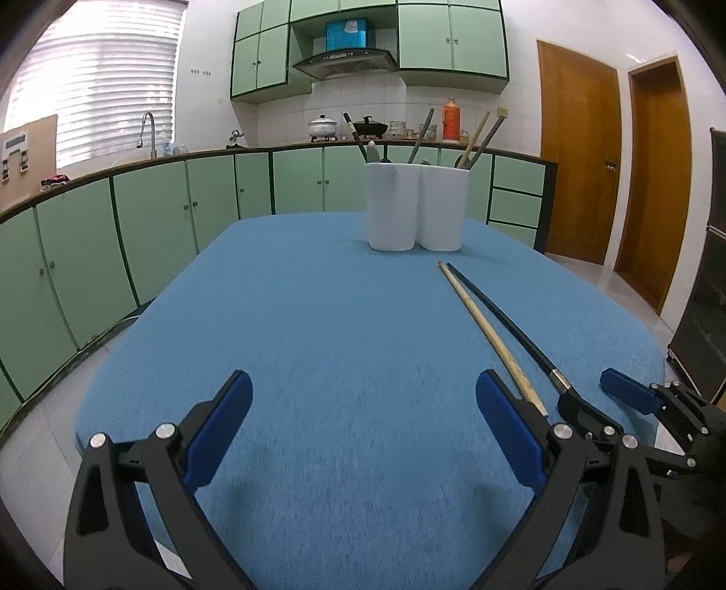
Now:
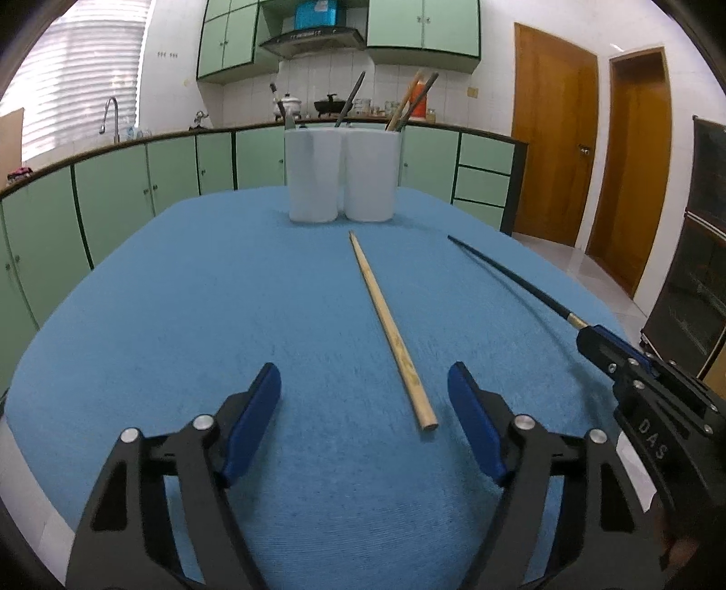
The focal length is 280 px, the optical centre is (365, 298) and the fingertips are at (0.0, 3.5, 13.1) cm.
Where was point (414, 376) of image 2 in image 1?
[530, 383]
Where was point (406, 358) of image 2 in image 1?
[519, 370]
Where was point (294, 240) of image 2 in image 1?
[375, 267]
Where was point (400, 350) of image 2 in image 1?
[513, 364]
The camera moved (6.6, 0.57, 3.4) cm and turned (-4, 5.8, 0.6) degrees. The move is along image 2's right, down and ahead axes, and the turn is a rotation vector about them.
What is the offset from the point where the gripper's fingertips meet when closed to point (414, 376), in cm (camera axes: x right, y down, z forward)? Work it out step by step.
Same point in image 1: (530, 383)
Lens distortion: too large to triangulate
Depth by eye ≈ 13.2 cm
Right of the camera ≈ 2.4 cm
Down from the camera ≈ 3.8 cm
From the fingertips = (right, down, depth) − fingertips = (2.4, 3.8, 13.2) − (0.0, 3.5, 13.1) = (2.4, 0.3, 0.1) cm
Between the fingers? maybe
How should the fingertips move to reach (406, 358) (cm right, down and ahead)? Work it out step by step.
Same point in image 1: (519, 370)
Lens distortion: too large to triangulate
Depth by eye ≈ 14.3 cm
Right of the camera = (x − centre x) × depth ÷ focal length = (406 − 365) × 14.3 ÷ 280 = 2.1 cm
Down from the camera = (y − centre y) × depth ÷ focal length = (358 − 298) × 14.3 ÷ 280 = 3.1 cm
From the fingertips = (right, down, depth) − fingertips = (2.1, 3.1, 14.3) − (0.0, 3.5, 13.1) = (2.1, -0.4, 1.2) cm
Between the fingers? maybe
